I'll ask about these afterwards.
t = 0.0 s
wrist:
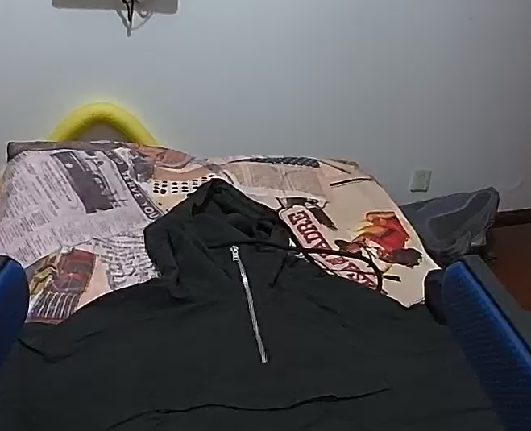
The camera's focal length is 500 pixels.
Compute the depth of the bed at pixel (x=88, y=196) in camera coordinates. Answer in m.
0.791m

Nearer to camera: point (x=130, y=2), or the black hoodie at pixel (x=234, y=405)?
the black hoodie at pixel (x=234, y=405)

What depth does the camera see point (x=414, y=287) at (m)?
0.769m

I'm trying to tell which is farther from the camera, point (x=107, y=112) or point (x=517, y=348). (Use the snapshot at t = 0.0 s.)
point (x=107, y=112)

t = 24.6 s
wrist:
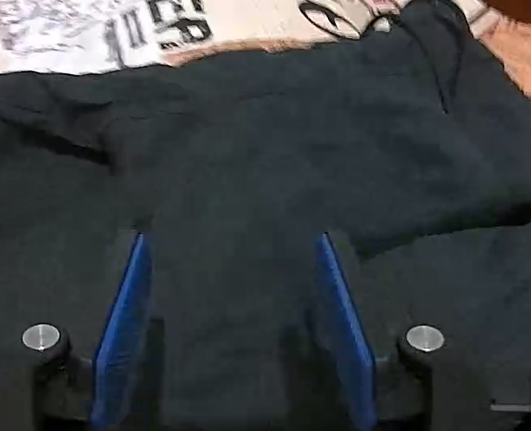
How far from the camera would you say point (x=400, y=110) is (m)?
0.277m

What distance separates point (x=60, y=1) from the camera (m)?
0.375m

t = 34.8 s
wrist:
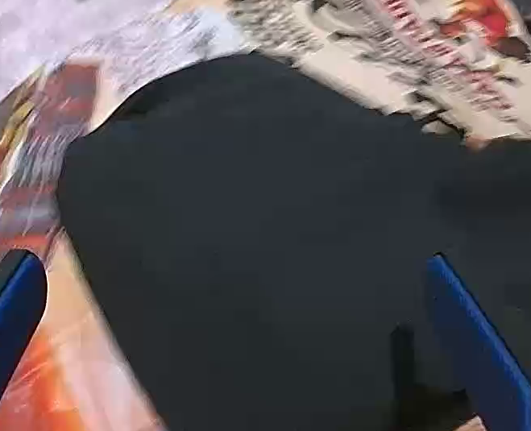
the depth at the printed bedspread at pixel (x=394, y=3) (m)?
0.566m

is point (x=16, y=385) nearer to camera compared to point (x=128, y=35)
yes

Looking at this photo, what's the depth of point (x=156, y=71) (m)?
0.448m

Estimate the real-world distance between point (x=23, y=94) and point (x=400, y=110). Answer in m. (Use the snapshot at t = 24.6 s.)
0.222m

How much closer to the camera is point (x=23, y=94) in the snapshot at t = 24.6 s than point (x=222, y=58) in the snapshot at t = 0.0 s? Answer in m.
1.337m

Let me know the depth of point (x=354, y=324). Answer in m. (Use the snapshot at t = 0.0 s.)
0.599m

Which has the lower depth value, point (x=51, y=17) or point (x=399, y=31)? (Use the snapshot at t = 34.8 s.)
point (x=51, y=17)

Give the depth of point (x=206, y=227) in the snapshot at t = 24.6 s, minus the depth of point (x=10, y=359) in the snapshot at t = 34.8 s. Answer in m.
0.150m

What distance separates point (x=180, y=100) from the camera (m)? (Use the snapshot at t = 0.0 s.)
1.622m

